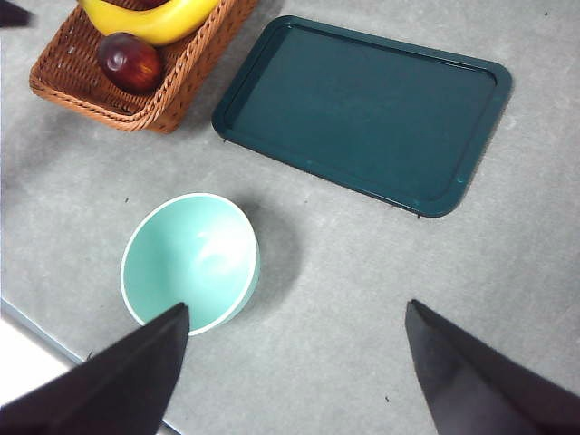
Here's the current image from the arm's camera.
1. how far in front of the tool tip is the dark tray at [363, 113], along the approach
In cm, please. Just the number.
30.7
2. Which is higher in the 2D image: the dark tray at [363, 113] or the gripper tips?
the dark tray at [363, 113]
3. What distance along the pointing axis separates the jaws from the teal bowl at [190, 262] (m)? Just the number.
0.242
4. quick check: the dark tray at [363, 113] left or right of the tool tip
right
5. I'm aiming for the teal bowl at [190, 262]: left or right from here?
left
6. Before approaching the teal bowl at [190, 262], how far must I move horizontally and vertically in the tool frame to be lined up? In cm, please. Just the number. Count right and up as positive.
(-10.1, -10.9)
